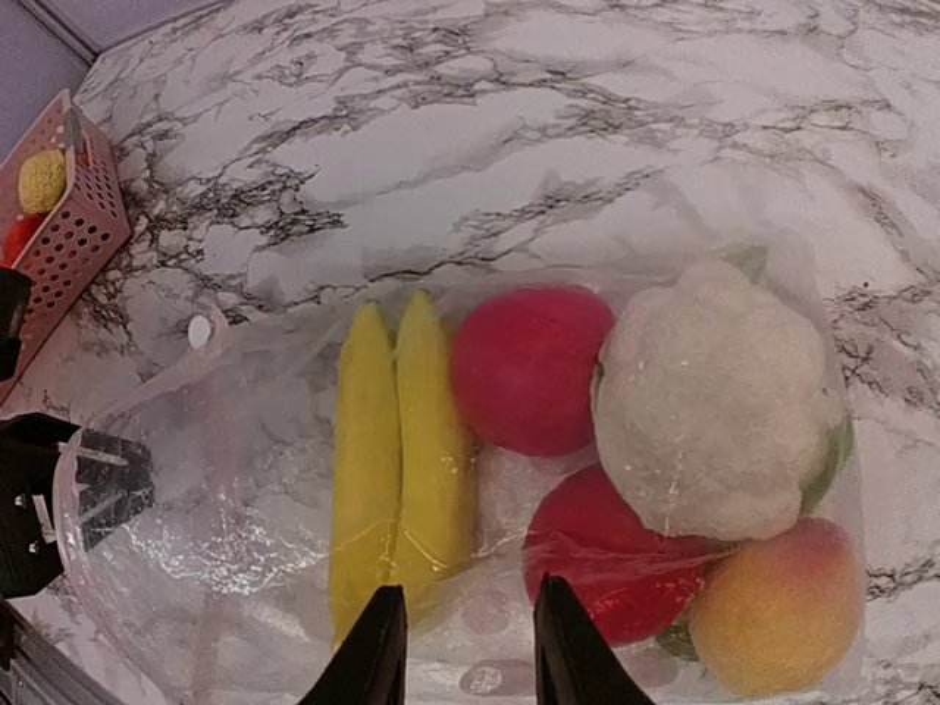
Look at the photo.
Could you tell me the side and height adjustment to line the gripper up with the basket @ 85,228? Give it in centimeters. No need to be exact. Digits only. Count right and down as positive.
=> -31, -3
In this picture, the bag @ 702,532 is left of the gripper or right?
=> right
Suppose you drive the end effector forward by 60 cm. Would you still come up short of the basket? Answer yes or no.
=> No.
What's the remaining forward stroke to the toy food @ 526,345? Give it in centimeters. No need to be exact. Digits only.
=> 12
The toy food @ 526,345 is to the right of the end effector, true? Answer yes or no.
=> Yes.
